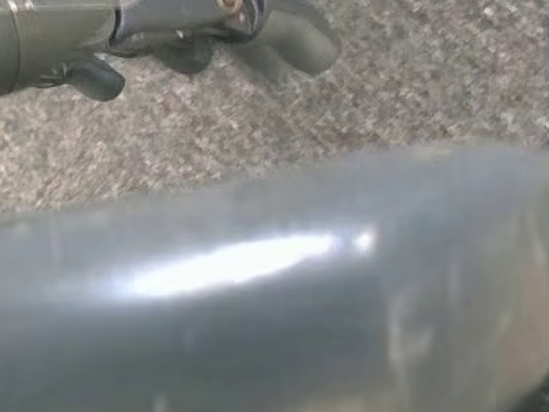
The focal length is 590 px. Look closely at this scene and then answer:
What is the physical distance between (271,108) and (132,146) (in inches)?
6.21

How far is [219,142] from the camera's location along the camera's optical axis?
57.0 cm

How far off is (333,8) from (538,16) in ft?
0.53

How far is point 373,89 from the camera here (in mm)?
518

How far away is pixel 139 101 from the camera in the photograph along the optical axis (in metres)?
0.60

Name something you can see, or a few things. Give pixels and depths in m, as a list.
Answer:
- dark carpet [496, 12]: 0.483 m

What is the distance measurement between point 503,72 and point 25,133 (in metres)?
0.50

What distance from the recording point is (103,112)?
61.3 centimetres

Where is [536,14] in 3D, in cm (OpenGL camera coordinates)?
(19.9, 14.8, -47.3)

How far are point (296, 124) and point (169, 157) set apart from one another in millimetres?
138

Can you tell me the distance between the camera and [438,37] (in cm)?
49.8

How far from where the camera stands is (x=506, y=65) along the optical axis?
18.98 inches

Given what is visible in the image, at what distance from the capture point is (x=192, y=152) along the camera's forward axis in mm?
581

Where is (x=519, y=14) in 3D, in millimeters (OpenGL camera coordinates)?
(189, 149, -477)

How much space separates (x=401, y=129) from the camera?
512 mm
